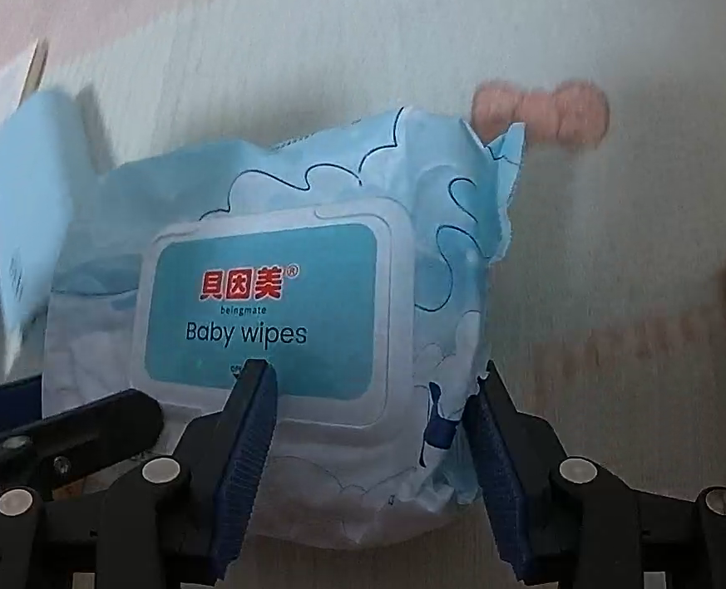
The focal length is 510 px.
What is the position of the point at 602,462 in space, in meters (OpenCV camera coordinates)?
(0.071, 0.052, 0.137)

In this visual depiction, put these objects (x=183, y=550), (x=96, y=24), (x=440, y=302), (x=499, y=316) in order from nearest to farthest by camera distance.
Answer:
(x=183, y=550)
(x=440, y=302)
(x=499, y=316)
(x=96, y=24)

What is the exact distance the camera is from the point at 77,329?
0.503 ft

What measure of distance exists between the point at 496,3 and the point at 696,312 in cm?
16.4

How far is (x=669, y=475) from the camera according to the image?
12.7 centimetres

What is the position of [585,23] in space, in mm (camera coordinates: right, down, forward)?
(98, -115, 185)

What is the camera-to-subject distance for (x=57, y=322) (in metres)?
0.15

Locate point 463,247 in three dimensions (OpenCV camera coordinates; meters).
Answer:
(0.024, -0.011, 0.121)

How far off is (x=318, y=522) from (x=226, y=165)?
0.347 ft

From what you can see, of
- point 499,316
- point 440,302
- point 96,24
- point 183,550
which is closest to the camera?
point 183,550

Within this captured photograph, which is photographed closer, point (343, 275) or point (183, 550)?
point (183, 550)

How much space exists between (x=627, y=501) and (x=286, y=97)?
0.22 meters

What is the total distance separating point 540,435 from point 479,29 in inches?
7.27

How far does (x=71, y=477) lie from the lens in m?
0.12

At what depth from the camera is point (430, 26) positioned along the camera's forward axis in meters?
0.21

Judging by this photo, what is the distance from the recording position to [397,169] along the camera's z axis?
129 millimetres

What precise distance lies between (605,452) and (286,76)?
8.60 inches

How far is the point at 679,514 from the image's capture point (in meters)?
0.07

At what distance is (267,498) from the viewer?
0.12 meters

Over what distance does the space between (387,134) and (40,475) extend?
0.13 metres

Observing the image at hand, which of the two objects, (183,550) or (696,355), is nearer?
(183,550)

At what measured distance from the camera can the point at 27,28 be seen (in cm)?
27.3

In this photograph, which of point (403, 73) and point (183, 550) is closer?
point (183, 550)
